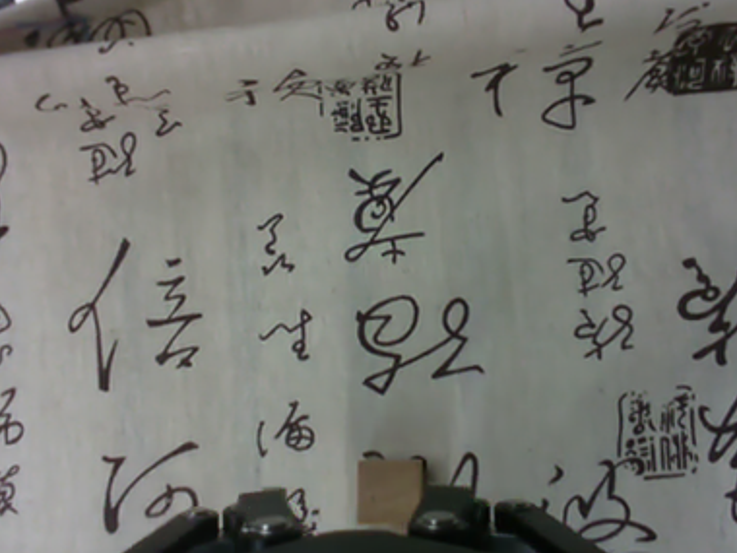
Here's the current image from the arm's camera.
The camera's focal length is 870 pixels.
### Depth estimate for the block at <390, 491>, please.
Roughly 0.274 meters

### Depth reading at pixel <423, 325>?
Roughly 0.296 meters

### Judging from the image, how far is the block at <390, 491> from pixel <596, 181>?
Roughly 0.125 meters

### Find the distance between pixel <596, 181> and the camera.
Roughly 0.300 meters

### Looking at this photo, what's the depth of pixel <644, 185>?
Roughly 0.300 meters

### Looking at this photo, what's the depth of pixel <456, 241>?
Roughly 0.298 meters

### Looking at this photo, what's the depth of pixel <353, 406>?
Roughly 0.294 meters

